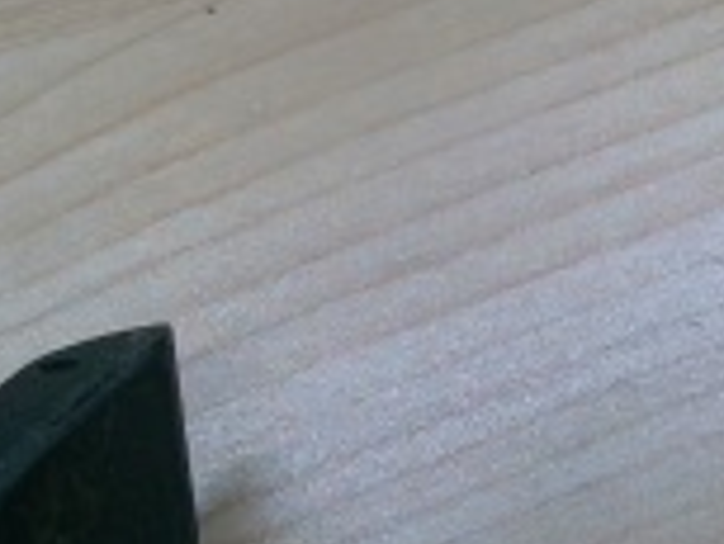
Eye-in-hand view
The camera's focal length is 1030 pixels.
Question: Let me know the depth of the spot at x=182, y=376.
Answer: Looks like 11.2 cm.

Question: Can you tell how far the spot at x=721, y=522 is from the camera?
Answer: Depth: 9.5 cm.

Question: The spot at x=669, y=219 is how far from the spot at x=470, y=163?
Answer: Somewhere around 2.4 cm.

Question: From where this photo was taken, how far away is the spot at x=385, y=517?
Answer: Maybe 10.0 cm.

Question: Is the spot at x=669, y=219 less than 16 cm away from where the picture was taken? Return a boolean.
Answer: true

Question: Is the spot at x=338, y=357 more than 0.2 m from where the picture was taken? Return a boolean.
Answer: false

